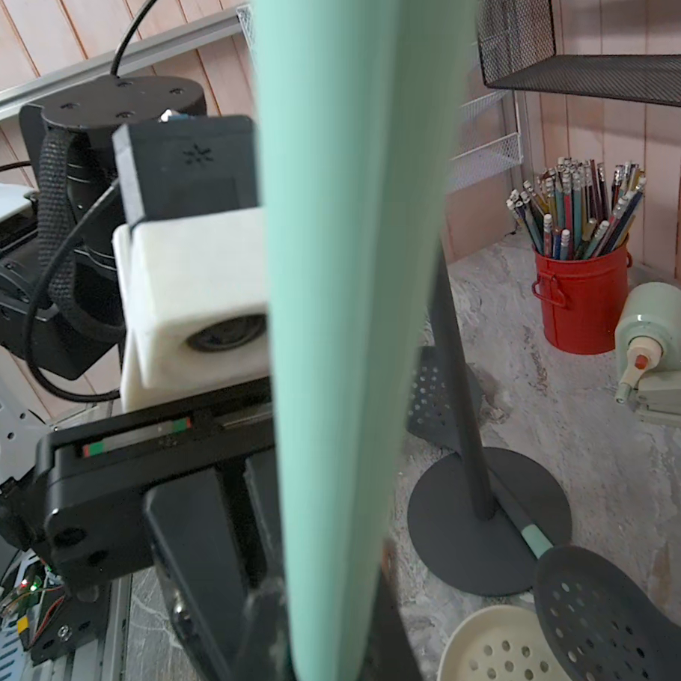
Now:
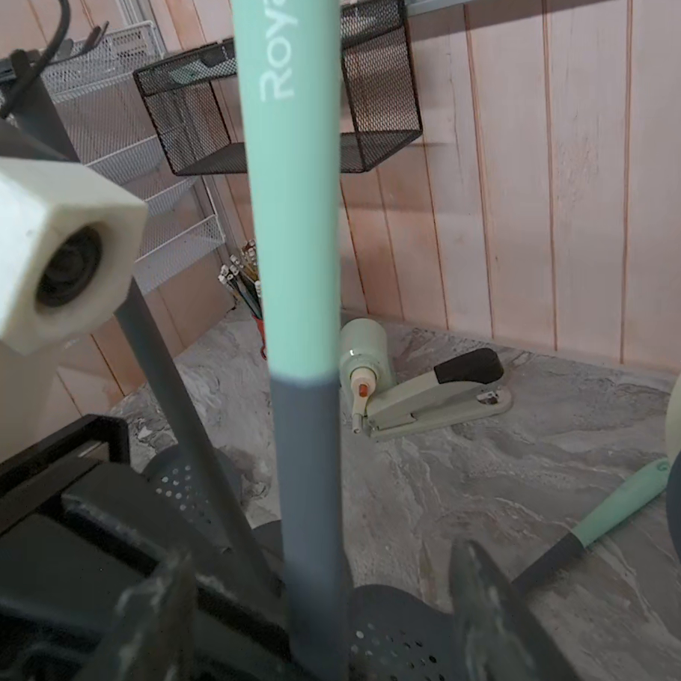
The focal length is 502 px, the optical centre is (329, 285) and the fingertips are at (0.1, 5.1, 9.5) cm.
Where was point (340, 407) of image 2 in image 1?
[605, 370]
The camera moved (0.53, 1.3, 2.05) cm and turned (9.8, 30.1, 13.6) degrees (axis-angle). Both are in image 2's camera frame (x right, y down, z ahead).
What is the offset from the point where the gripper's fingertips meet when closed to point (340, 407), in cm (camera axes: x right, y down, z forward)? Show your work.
Same point in image 1: (605, 370)
Lens distortion: small
With the camera's turn undone = (605, 370) rotated by (-9.8, -30.1, -13.6) degrees = (343, 413)
Shift in y = 413 − 407 = 6 px, too small to triangulate
Depth by eye ≈ 8.4 cm
Right of the camera = (x − centre x) × depth / focal length = (340 − 329) × 8.4 / 502 = 0.2 cm
Down from the camera = (y − centre y) × depth / focal length = (407 − 285) × 8.4 / 502 = 2.0 cm
Offset = (right, down, depth) − fingertips = (0.2, 2.0, 8.4) − (0.1, 5.1, 9.5) = (0.1, -3.1, -1.1) cm
Between the fingers? no
